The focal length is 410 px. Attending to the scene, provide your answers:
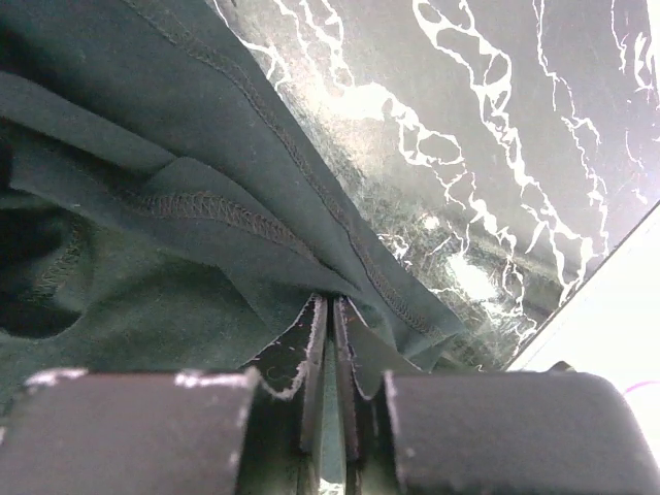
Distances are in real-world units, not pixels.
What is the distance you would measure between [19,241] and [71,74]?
57 millimetres

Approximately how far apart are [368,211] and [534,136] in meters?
0.114

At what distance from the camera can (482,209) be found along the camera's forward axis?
23.5 cm

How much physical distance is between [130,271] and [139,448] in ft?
0.476

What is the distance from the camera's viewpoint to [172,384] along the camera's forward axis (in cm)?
3.4

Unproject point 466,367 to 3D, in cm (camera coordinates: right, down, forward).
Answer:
(9.4, 8.2, 28.6)

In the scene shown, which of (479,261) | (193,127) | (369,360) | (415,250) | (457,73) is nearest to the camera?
(369,360)

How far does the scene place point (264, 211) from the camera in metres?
0.152

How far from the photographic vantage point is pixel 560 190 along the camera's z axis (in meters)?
0.261

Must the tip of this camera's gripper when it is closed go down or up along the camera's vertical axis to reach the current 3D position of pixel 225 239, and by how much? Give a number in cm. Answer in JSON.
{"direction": "up", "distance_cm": 2.4}

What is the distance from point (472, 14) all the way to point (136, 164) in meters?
0.163

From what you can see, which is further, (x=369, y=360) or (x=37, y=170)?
(x=37, y=170)

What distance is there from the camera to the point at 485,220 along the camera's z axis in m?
0.240

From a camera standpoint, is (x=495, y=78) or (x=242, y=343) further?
(x=495, y=78)

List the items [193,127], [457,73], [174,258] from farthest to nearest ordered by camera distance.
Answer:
[457,73], [174,258], [193,127]

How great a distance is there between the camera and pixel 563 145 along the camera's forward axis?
0.808 feet

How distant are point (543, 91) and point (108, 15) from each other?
0.212 metres

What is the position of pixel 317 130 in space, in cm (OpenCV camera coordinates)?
(-0.7, -5.2, 17.3)

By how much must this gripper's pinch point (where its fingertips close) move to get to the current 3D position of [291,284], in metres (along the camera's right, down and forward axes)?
(-0.014, -0.008, -0.001)

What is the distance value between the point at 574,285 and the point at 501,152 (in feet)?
0.490

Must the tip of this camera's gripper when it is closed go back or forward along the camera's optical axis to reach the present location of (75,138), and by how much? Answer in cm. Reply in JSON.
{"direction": "back", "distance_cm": 3.1}

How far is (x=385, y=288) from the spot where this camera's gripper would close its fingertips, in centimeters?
5.9

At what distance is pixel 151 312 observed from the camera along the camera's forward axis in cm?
16.4

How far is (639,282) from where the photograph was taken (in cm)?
35.2

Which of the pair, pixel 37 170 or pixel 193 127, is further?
pixel 193 127

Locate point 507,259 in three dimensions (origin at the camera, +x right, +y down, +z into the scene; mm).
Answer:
(113, 5, 262)

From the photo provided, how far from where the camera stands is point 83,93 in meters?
0.123
